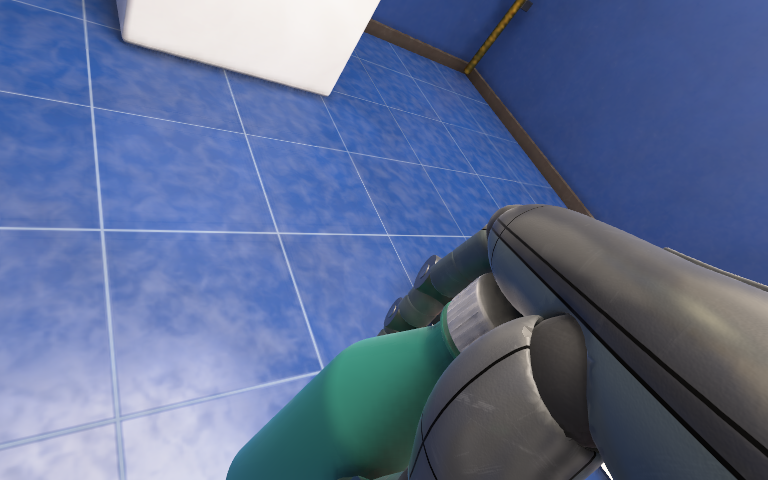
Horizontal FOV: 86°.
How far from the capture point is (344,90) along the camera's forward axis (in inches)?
59.02

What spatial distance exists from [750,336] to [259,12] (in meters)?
1.244

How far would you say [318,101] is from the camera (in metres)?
1.350

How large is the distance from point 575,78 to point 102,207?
2.057 meters

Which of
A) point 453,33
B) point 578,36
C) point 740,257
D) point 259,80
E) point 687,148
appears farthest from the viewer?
point 453,33

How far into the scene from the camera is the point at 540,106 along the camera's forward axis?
214.5cm

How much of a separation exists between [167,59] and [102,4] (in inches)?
8.59

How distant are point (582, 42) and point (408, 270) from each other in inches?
64.79

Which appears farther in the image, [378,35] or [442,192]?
[378,35]

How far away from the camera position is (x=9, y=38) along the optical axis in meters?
0.839

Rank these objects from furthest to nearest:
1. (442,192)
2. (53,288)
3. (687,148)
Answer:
(687,148) → (442,192) → (53,288)

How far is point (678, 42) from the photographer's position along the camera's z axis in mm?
1684

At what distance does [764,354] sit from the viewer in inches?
2.17

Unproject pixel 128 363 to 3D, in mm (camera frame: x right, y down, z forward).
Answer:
(-371, 179, 596)

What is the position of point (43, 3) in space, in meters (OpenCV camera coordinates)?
(-0.790, -0.549, 0.952)

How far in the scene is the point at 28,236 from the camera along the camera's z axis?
0.629m

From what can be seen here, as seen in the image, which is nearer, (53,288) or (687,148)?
(53,288)

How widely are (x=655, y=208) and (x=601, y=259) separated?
1.995m

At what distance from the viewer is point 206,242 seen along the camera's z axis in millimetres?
791

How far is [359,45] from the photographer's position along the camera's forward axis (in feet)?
6.080

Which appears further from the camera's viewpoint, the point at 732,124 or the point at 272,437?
the point at 732,124

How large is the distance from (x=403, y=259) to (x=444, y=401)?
3.241 ft

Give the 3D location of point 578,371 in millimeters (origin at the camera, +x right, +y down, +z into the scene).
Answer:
(36, 25, 77)
